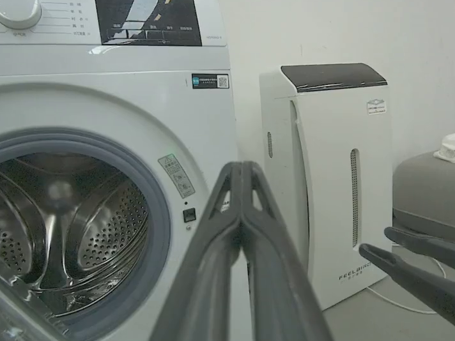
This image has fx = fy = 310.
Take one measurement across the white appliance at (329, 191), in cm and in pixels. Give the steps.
True size ≈ 74.5 cm
Edge pixels: (322, 65), (336, 302)
Size in pixels = √((336 - 322)² + (302 - 65)²) = 237 px
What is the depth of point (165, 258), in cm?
53.0
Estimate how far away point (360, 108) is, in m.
0.918
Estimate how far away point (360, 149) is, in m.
0.932
